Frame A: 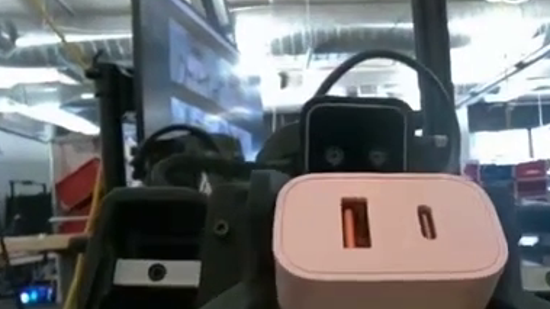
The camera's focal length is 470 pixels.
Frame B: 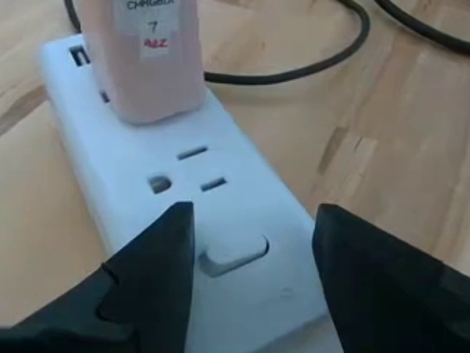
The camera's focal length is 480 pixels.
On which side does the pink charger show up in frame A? Right.
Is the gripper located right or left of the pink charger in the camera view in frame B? Right.
